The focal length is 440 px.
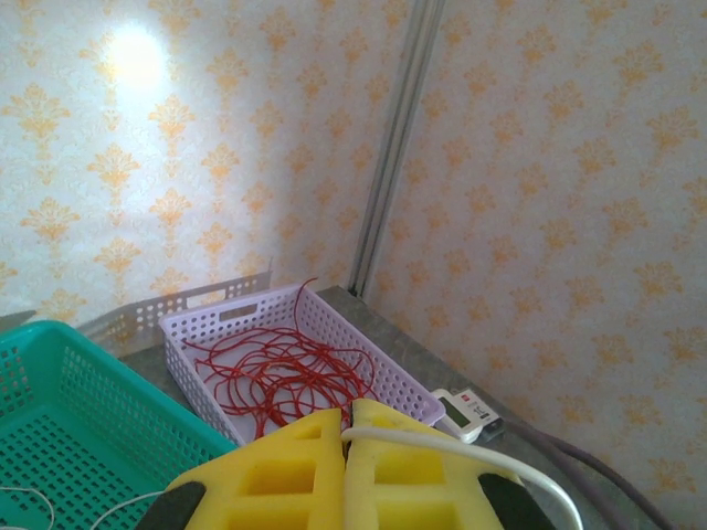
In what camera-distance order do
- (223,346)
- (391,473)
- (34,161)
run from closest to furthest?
1. (391,473)
2. (34,161)
3. (223,346)

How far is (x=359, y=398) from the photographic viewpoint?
0.651 meters

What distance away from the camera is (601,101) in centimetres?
58.7

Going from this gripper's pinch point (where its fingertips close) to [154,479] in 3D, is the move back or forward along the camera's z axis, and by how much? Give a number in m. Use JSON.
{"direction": "forward", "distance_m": 0.379}

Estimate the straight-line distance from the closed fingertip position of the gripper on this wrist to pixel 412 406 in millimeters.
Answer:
541

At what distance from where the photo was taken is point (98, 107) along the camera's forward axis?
48.6 cm

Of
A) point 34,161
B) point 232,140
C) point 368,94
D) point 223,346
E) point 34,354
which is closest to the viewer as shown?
point 34,161

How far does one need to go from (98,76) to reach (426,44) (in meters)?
0.516

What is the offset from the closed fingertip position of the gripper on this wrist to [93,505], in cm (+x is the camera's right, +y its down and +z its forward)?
(-26.6, 21.4, 35.3)

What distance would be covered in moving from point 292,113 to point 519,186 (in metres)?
0.375

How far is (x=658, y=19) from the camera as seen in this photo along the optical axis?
0.527 metres

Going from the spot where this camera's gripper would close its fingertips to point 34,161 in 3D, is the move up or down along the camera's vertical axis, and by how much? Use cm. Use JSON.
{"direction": "up", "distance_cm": 14.8}

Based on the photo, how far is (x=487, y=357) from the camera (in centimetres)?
79.2

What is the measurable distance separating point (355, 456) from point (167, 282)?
2.129 feet

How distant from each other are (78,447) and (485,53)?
2.569ft

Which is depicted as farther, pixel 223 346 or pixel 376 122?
pixel 376 122

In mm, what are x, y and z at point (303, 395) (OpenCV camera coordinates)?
(-66, 192, 640)

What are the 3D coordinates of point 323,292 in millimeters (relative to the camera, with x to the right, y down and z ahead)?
(-52, 55, 913)

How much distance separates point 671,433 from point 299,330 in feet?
1.888

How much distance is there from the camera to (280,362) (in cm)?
68.2

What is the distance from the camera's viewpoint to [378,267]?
94.4 cm

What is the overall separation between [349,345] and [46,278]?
0.419 m

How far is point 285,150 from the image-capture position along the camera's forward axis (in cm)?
68.9

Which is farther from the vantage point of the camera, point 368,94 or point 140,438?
point 368,94

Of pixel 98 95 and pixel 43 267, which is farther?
pixel 43 267

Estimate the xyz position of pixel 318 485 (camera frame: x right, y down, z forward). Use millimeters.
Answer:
(-4, 32, 62)

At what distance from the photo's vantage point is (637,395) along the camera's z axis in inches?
24.58
